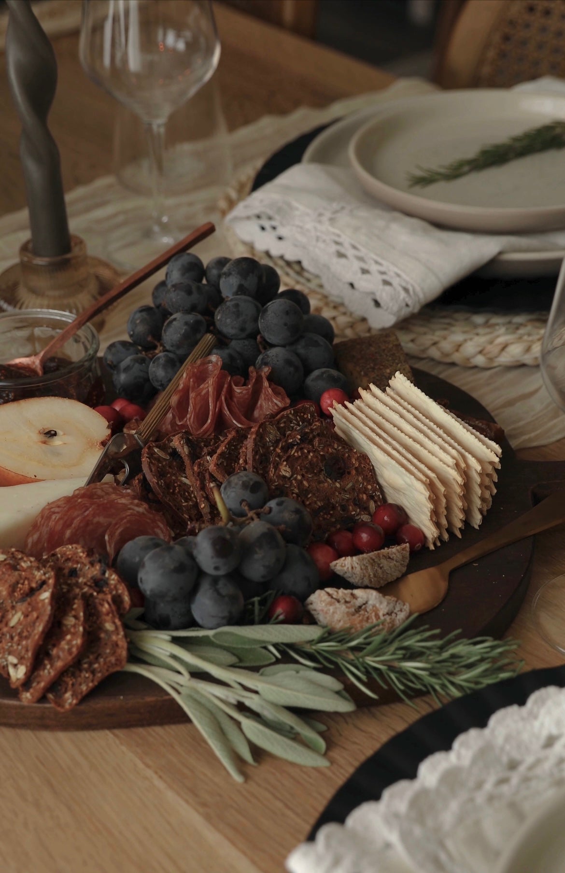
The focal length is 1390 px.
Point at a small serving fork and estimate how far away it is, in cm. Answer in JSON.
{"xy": [134, 442], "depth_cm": 80.4}
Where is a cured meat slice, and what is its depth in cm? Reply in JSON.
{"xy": [93, 521], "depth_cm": 73.0}
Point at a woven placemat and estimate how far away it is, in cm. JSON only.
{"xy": [415, 329], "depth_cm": 96.7}
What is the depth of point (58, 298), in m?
1.020
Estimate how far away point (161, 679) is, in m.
0.678
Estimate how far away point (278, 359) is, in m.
0.842
